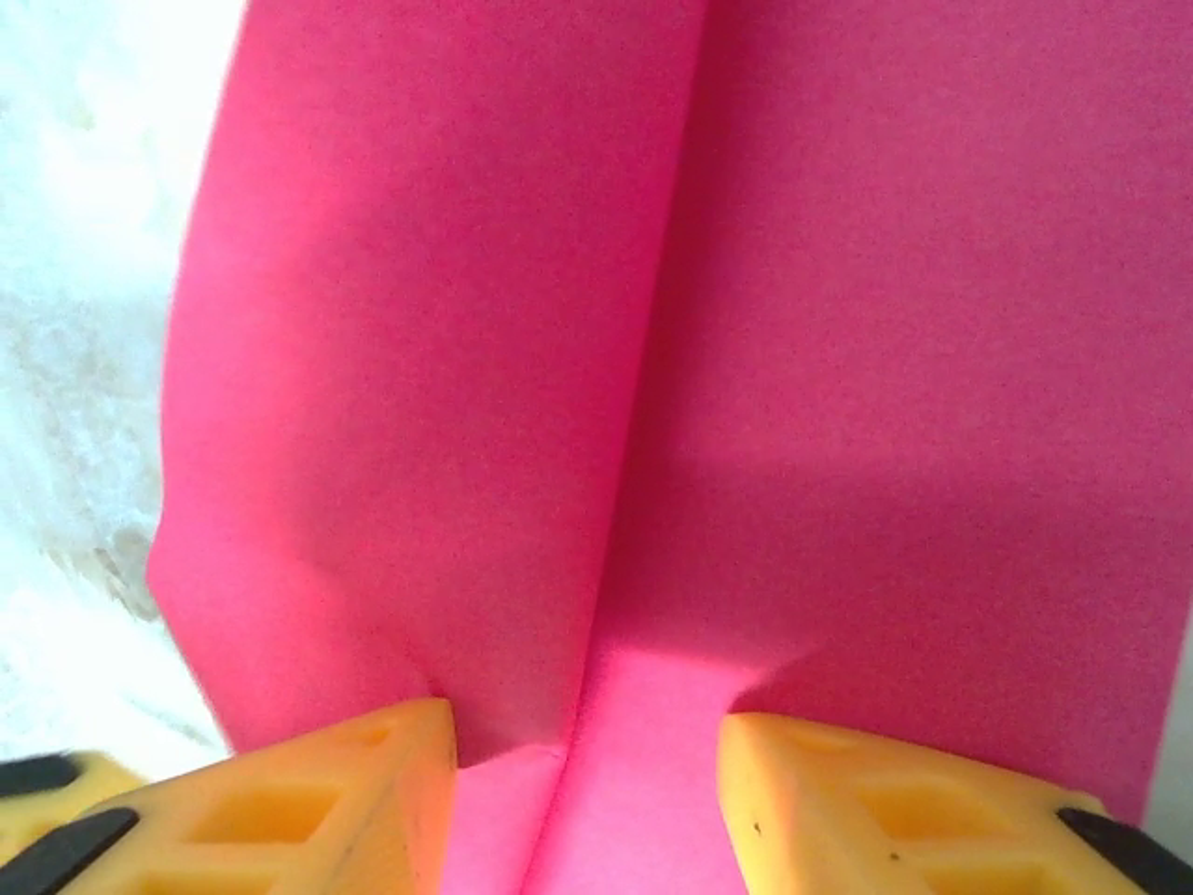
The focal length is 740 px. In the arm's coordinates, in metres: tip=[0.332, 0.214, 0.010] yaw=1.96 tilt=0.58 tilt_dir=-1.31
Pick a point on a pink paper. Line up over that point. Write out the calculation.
Pink paper: at (901, 493)
Going straight down, the gripper lands at: (612, 721)
Error right in the picture: about 0.030 m
Error up in the picture: about 0.039 m
Picture right, in the arm's axes = (cos(yaw), sin(yaw)) = (cos(1.96), sin(1.96)) = (-0.379, 0.925)
Picture up, in the arm's axes = (-sin(yaw), cos(yaw)) = (-0.925, -0.379)
Move = error right * picture right + error up * picture up = 0.030 * (-0.379, 0.925) + 0.039 * (-0.925, -0.379) = (-0.047, 0.013) m
Target = tip + move = (0.332, 0.214) + (-0.047, 0.013) = (0.285, 0.227) m
Length of the move = sqrt((-0.047)^2 + 0.013^2) = 0.049 m
Lined up to begin with (within 0.02 m)? 0.049 >= 0.02, so no
